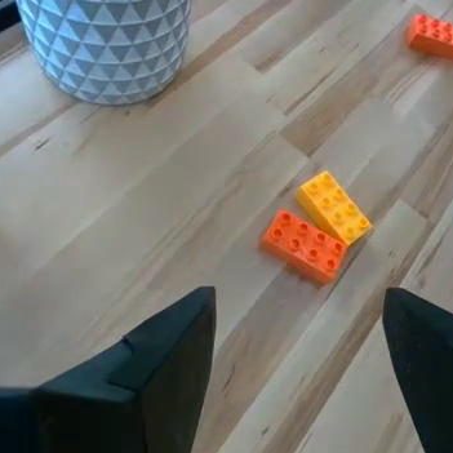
In this view, are the fingertips located to the right of the yellow-orange brick seen at (333,208)? Answer in JSON.
=> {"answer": false}
Determine whether a 4.8 inches forward translation of the gripper moves the fingertips beyond the point level with the red-orange brick seen at (305,245). Answer in JSON.
=> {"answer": false}
Would 5 inches of travel straight ahead put the fingertips further forward than the yellow-orange brick seen at (333,208)? Answer in JSON.
=> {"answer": false}
If the camera stays put, does the red-orange brick seen at (305,245) need to go right or left to end up horizontally centred? Answer in JSON.
=> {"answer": "left"}
